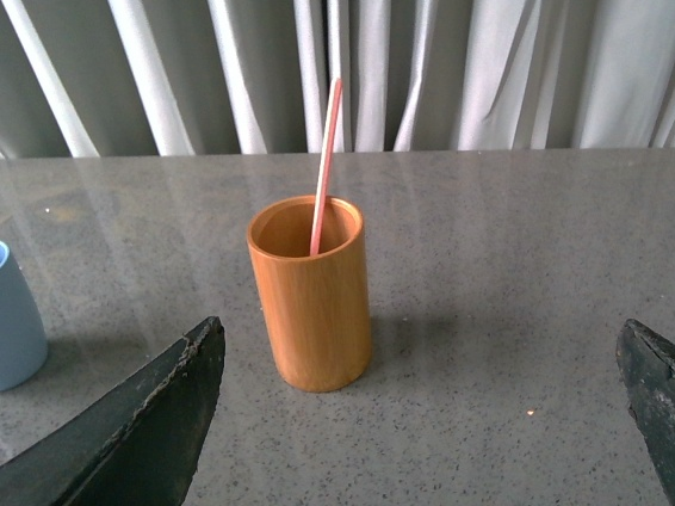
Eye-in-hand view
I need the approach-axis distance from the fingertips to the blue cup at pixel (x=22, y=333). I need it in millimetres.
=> 197 millimetres
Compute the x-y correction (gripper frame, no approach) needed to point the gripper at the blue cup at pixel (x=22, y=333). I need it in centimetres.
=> 28.8 centimetres to the left and 18.6 centimetres down
